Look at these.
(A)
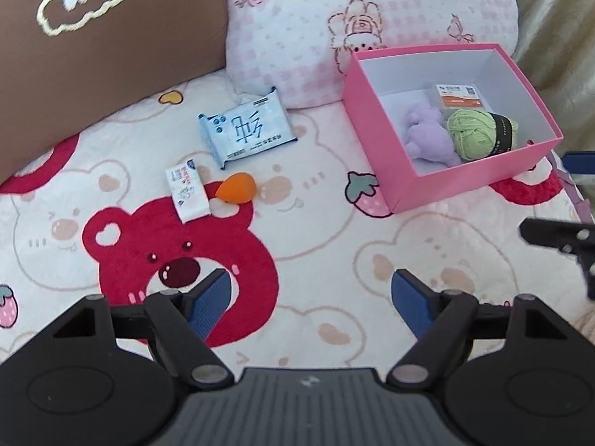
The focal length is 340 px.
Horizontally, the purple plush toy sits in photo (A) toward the right.
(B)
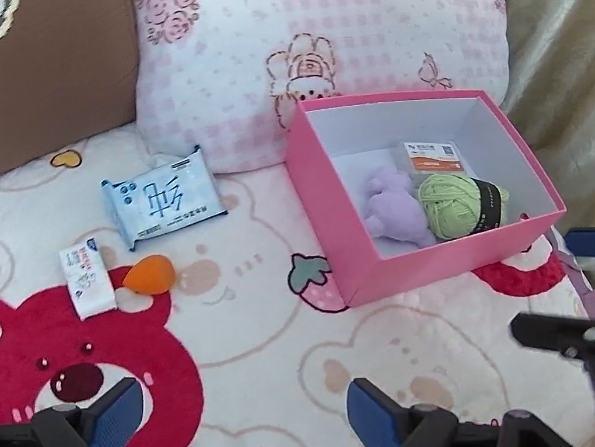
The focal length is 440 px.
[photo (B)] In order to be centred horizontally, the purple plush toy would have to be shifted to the left.
